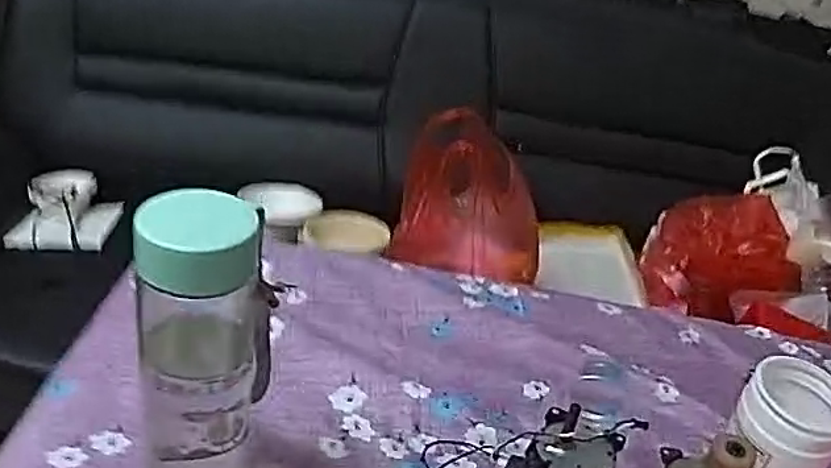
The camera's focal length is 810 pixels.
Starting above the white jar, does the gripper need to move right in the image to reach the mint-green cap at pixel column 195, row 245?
No

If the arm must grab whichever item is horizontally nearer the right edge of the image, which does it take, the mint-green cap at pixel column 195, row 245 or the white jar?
The white jar

